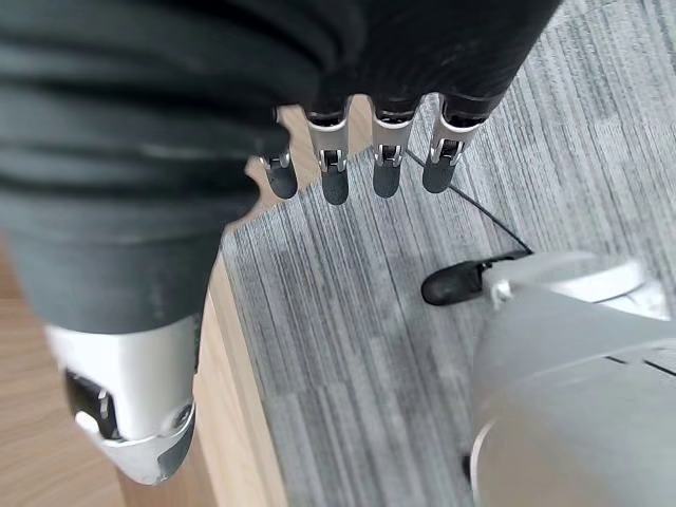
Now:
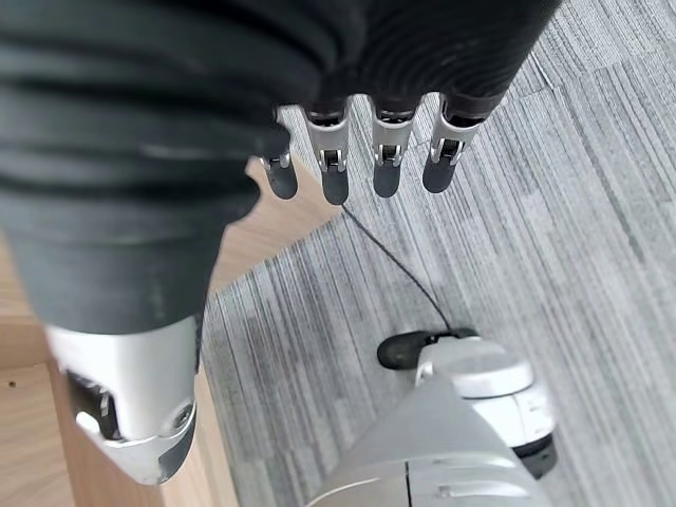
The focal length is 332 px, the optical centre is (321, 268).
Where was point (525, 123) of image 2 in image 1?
[606, 35]
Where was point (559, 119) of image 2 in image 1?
[646, 32]
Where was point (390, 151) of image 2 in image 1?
on the gripper
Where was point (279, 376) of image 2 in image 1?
[312, 312]
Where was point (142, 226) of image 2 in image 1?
on the gripper
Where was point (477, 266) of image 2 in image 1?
[538, 199]
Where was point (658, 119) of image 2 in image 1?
out of view
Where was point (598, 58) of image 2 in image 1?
out of view
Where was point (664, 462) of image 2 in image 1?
out of view
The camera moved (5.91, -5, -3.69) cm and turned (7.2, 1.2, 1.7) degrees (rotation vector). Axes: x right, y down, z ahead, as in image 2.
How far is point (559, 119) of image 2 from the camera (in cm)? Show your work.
In image 1: (646, 32)
Lens distortion: too large to triangulate
Depth by eye ~ 59.2 cm
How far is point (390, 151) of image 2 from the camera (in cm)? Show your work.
In image 1: it moves with the camera, so can't triangulate
Depth by eye ~ 17.9 cm
